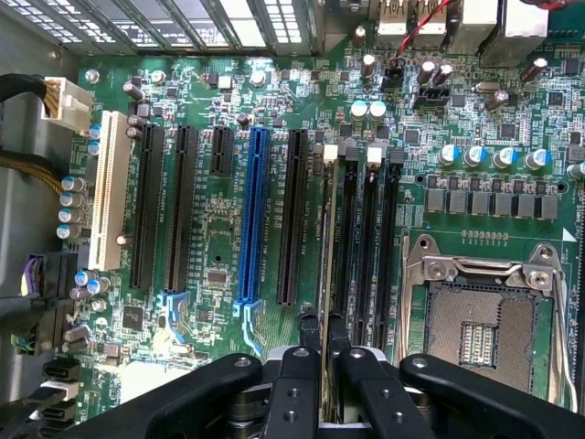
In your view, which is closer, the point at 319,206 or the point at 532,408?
the point at 532,408

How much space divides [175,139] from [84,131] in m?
0.055

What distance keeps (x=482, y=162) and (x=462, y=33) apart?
61mm

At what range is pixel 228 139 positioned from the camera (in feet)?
0.625

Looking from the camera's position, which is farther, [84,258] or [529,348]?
[84,258]

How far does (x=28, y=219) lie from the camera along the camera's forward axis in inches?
7.57

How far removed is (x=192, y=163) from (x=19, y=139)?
9.0 cm

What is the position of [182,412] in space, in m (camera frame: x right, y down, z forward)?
(-0.025, 0.044, 0.083)

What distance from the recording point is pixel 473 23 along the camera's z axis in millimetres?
154

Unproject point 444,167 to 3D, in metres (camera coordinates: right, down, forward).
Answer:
(0.077, -0.028, 0.180)

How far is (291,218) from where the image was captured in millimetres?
185

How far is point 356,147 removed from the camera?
170mm

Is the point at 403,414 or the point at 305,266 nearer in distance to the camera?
the point at 403,414

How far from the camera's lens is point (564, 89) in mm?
173

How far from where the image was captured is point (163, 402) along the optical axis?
0.268 feet

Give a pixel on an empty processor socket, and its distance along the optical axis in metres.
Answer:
(479, 320), 0.173 metres

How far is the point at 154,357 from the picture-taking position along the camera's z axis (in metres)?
0.199

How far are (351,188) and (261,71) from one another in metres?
0.081

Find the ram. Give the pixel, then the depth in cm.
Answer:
(325, 264), 18.0 cm
